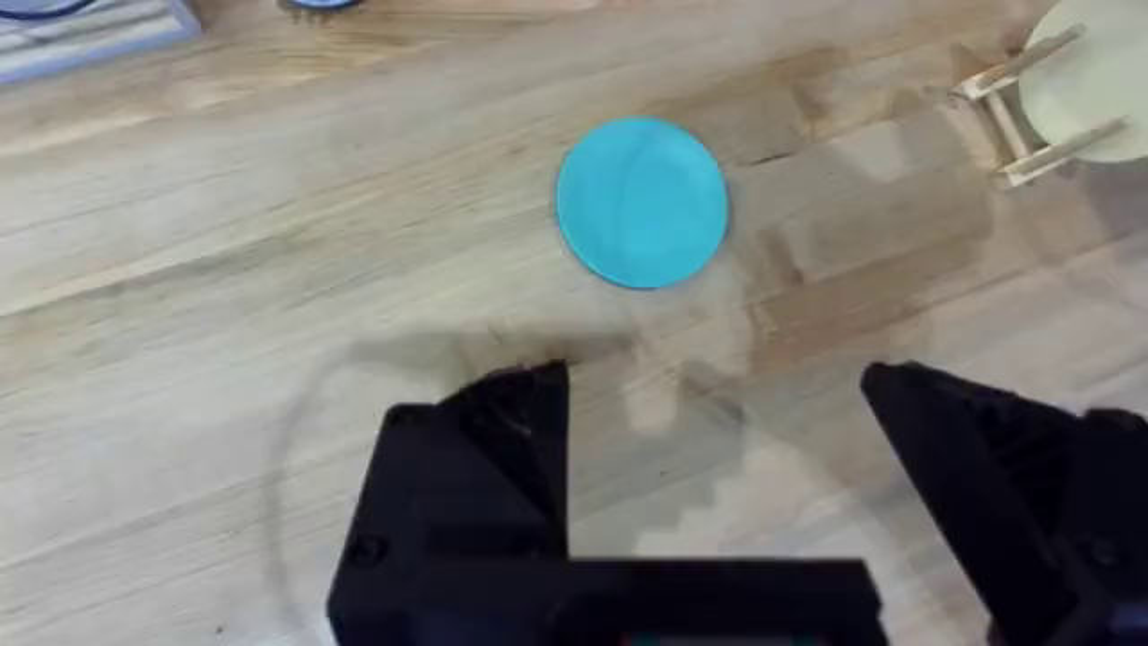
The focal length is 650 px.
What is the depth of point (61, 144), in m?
0.394
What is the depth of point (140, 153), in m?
0.399
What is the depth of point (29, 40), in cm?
39.0
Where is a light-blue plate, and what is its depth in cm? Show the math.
Location: (643, 200)
Edges: (556, 202), (727, 202)
Size in pixels = 727 − 556 = 171 px
True size ≈ 11.4 cm
Depth = focal length × true size ÷ size in pixels = 650 × 11.4 ÷ 171 = 43.3 cm
